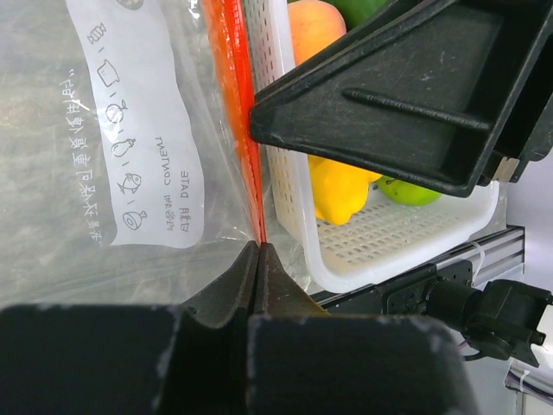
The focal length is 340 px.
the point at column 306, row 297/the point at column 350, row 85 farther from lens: the point at column 350, row 85
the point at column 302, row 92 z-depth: 11.4 cm
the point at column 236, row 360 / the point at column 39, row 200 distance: 25.1 cm
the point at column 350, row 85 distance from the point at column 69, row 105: 22.2 cm
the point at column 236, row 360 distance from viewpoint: 5.3 cm
